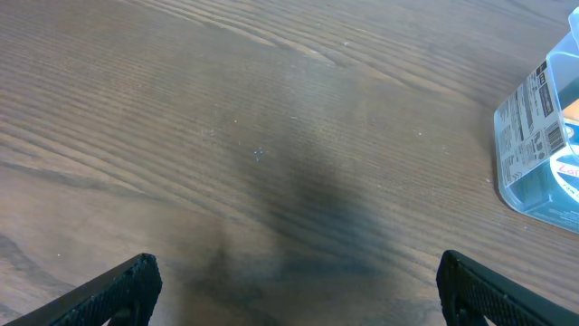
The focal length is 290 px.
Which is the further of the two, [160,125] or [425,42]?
[425,42]

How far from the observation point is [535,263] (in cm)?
20.8

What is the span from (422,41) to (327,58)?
12.2cm

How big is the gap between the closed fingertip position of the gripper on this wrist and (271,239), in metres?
0.100

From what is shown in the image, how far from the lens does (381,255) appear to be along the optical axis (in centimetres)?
19.7

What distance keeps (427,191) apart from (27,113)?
310 millimetres

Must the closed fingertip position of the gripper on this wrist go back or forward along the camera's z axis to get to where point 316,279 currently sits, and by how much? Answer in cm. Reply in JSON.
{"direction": "forward", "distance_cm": 8.9}

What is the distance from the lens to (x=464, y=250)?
20.6cm

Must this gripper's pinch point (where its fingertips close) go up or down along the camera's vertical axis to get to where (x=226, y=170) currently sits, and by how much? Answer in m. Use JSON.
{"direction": "up", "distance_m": 0.029}

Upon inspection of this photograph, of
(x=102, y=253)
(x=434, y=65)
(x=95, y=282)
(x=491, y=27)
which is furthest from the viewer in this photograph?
(x=491, y=27)

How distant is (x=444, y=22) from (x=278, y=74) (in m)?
0.233

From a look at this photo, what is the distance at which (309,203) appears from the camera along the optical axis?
0.690 feet

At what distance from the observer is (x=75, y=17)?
0.277 m

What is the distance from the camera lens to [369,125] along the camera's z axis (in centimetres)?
25.4

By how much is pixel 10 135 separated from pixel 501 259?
1.185 feet

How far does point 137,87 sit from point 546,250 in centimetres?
34.3

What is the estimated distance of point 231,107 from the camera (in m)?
0.245

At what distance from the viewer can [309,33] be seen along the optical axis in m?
0.308

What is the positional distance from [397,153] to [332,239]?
0.095 m

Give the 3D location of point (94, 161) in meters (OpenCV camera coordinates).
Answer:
(-0.139, -0.002, 0.206)

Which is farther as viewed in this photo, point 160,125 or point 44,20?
point 44,20

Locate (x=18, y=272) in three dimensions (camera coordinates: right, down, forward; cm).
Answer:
(-15.6, 6.2, 16.6)

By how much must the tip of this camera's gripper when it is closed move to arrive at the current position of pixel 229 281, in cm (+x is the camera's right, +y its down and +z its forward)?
(-3.7, 3.7, 8.2)

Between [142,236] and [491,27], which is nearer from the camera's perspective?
[142,236]

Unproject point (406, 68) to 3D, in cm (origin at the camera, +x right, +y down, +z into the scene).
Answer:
(11.8, -9.8, 29.9)

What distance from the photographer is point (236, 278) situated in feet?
0.587

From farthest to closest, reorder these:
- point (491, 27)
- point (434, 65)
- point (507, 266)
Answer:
1. point (491, 27)
2. point (434, 65)
3. point (507, 266)
